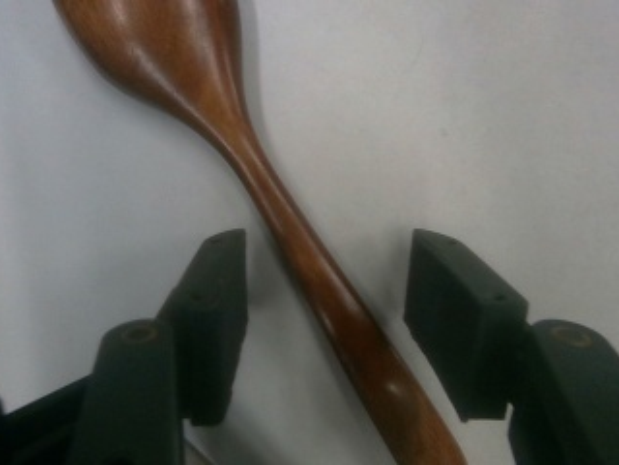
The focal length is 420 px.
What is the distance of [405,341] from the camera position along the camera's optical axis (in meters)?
0.11

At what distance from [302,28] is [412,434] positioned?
101 millimetres

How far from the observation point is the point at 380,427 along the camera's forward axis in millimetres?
96

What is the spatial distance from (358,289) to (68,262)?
3.10 inches

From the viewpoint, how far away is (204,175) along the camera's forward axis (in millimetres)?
109

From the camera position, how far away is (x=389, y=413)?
94mm

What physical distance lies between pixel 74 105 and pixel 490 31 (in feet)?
0.36

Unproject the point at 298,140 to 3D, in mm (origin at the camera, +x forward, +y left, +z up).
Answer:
(109, 3, 24)

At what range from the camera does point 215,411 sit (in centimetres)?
6.7

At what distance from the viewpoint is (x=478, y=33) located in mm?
109

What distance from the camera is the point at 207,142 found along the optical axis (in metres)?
0.10

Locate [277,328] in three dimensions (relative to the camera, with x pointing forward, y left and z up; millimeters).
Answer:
(113, 9, -26)

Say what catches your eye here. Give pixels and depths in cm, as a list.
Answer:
- brown wooden spoon [219, 107]: 9.0 cm

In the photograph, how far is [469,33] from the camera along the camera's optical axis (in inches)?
4.27

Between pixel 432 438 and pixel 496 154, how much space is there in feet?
0.23
